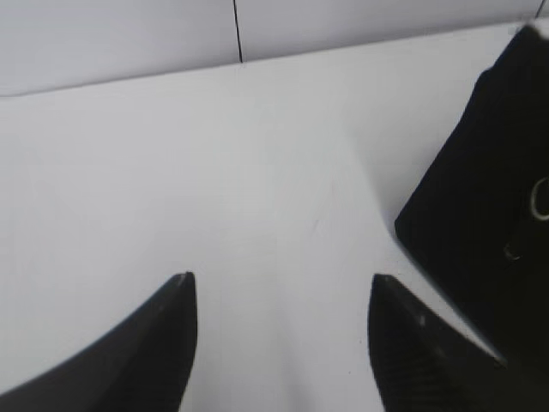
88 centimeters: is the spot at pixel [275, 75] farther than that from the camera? Nope.
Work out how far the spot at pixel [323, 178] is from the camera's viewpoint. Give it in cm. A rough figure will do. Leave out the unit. 35
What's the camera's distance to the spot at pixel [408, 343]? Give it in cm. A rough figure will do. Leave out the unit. 9
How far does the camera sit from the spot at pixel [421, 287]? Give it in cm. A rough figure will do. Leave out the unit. 28
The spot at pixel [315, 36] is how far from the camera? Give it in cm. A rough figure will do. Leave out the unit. 49
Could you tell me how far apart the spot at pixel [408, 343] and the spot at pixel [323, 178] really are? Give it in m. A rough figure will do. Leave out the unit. 0.26
